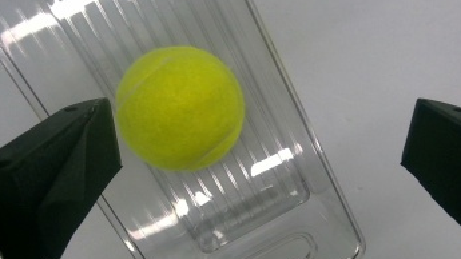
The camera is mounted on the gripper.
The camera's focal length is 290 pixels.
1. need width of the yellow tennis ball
6 cm
